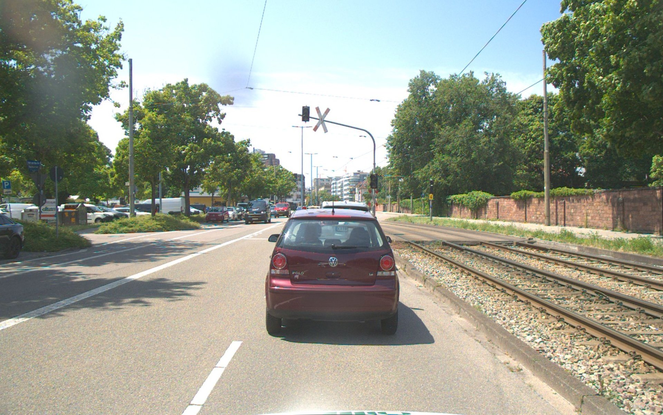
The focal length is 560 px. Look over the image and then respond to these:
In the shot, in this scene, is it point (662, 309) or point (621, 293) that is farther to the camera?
point (621, 293)

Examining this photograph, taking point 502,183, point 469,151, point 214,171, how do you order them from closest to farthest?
point 214,171 < point 469,151 < point 502,183

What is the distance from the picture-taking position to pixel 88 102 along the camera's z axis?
20.6 metres

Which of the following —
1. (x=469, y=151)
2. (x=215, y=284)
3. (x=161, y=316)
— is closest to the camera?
(x=161, y=316)

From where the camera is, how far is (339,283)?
20.4 ft

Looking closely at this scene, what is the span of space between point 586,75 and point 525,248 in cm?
855

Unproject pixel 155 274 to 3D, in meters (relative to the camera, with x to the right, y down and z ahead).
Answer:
(-3.95, 1.45, 12.13)

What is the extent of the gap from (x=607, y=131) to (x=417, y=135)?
4660 cm

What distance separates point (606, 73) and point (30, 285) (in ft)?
67.5

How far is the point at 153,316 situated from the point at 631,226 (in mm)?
25775

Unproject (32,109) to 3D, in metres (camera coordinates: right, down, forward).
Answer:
(-11.46, -3.41, 21.01)

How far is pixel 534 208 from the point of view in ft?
131

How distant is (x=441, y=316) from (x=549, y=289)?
3.86m

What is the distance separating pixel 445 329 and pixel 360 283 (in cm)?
169

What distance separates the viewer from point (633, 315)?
8307 millimetres

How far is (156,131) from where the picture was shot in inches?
1520

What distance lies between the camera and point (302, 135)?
211ft

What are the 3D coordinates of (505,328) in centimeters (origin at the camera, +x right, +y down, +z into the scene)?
(204, 143, 675)

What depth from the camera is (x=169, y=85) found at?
160 feet

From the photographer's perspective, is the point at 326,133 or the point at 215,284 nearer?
the point at 215,284

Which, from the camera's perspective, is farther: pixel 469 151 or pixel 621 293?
pixel 469 151

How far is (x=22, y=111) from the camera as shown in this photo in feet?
65.6

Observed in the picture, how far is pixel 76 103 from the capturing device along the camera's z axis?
66.1 feet
